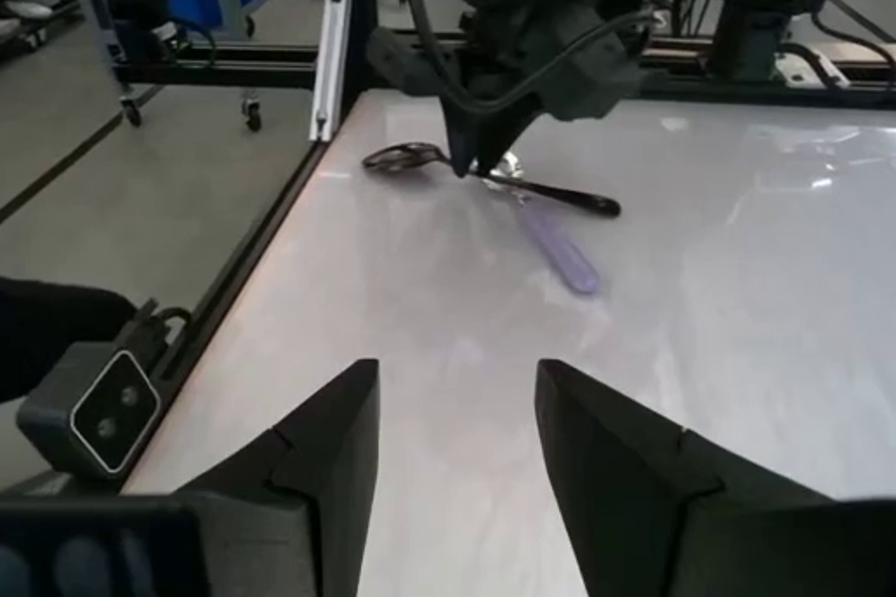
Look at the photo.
**Question:** Splitting the photo into two halves along a vertical line through the gripper, is the lilac handle found in the right or left part?
**Answer:** right

**Question:** If the left side of the image is trimmed away right up to the gripper, is the lilac handle removed?
**Answer:** no

